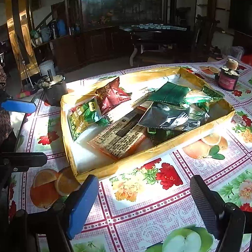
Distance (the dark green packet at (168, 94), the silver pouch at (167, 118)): 4.6 centimeters.
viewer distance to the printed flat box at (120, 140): 20.4 centimeters.
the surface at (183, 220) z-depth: 13.4 centimeters.
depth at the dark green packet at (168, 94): 21.2 centimeters.
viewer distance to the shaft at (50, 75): 28.2 centimeters.
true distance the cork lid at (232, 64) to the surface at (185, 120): 26.3 centimeters.
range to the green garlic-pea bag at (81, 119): 22.6 centimeters.
